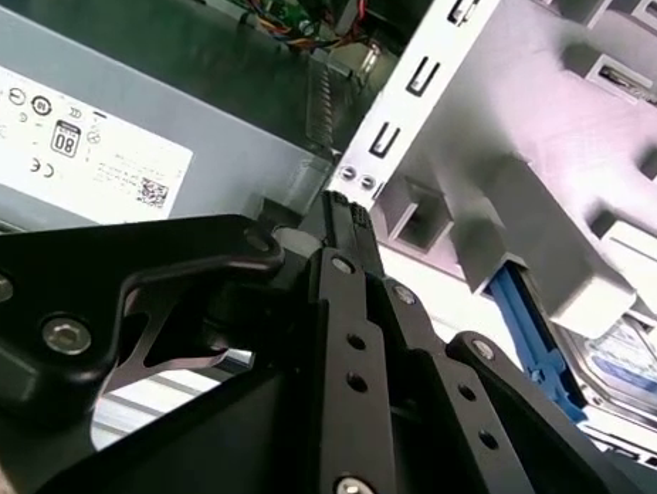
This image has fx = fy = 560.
Input: Camera distance of the spot at (x=363, y=334)? Report lengths in inches. Number only.
Output: 3.8
Input: the depth at the spot at (x=415, y=37)? Report lengths in inches. Number only.
Output: 6.4
Input: how far the spot at (x=83, y=423) from the spot at (x=65, y=159)
Report lengths in inches. Number only.
Output: 5.7
Input: Find the distance between the spot at (x=257, y=230) and the camera. Report lengths in inches. Number only.
Output: 4.7
Input: Along the viewing direction, how far away is the spot at (x=65, y=159)? Report lengths in inches. Number only.
Output: 7.6
Input: Tell me if the spot at (x=644, y=168) is beyond 30 inches from the camera.
Output: no
Input: If I'm looking through this camera, how far away is the spot at (x=165, y=156)? Report lengths in inches. Number only.
Output: 7.7
Input: Let me know the depth of the spot at (x=83, y=423). Report lengths in inches. Number only.
Output: 2.9
